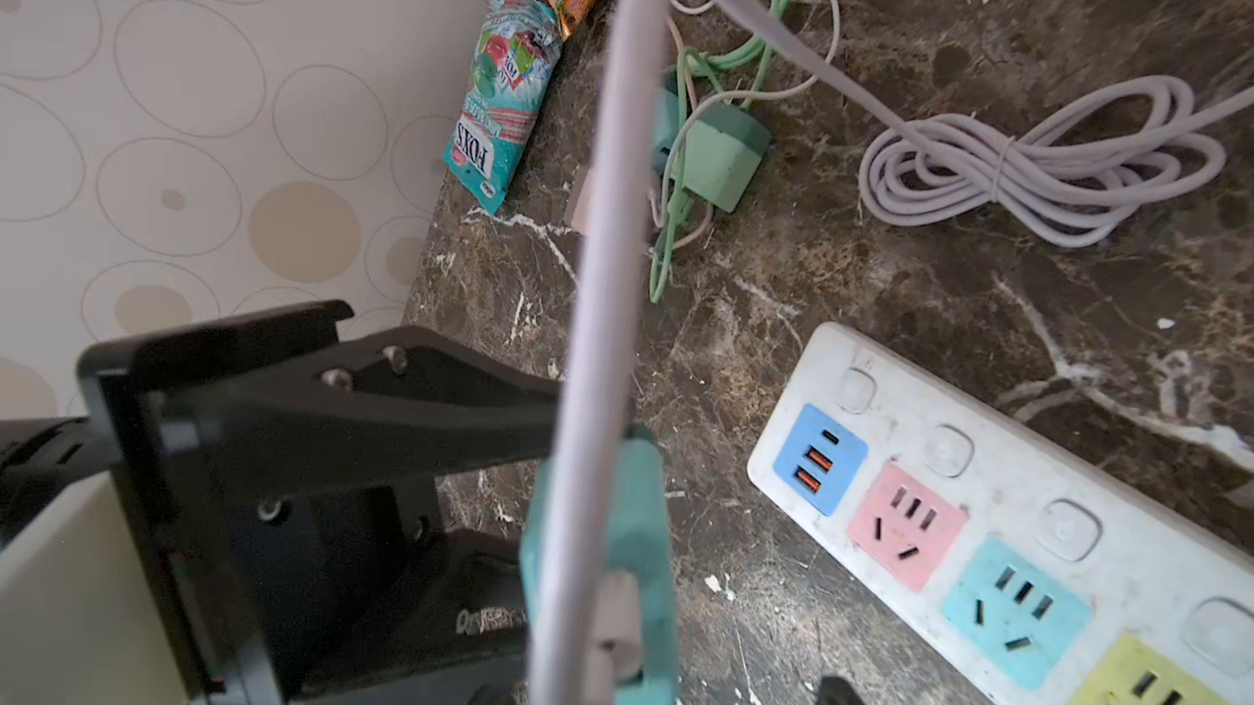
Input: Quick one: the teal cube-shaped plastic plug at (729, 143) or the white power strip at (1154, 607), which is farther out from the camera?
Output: The teal cube-shaped plastic plug is the more distant one.
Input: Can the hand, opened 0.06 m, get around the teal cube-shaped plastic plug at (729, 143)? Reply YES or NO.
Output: YES.
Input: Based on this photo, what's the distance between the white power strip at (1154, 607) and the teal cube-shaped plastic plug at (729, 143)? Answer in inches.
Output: ~9.7 in
